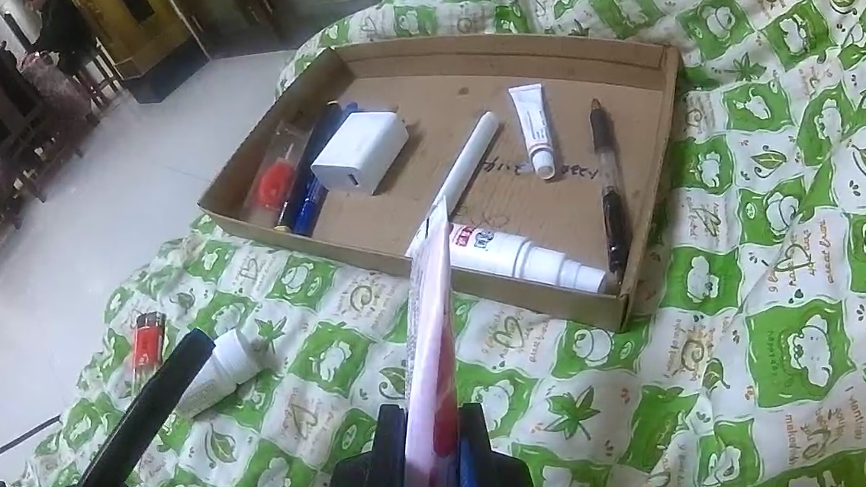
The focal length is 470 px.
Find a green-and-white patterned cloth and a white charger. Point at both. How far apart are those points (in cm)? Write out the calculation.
Green-and-white patterned cloth: at (810, 392), depth ≈ 12.1 cm
White charger: at (370, 141), depth ≈ 29.7 cm
Gap across the image ≈ 21.9 cm
Depth gap = 29.7 − 12.1 = 17.6 cm
Total distance = √(gap across the image² + depth gap²) = √(21.9² + 17.6²) = 28.1 cm
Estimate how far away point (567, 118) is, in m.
0.291
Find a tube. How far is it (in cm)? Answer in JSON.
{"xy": [526, 96], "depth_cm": 30.3}
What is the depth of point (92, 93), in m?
2.437
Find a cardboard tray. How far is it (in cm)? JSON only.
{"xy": [438, 82], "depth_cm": 35.9}
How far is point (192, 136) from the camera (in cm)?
170.7
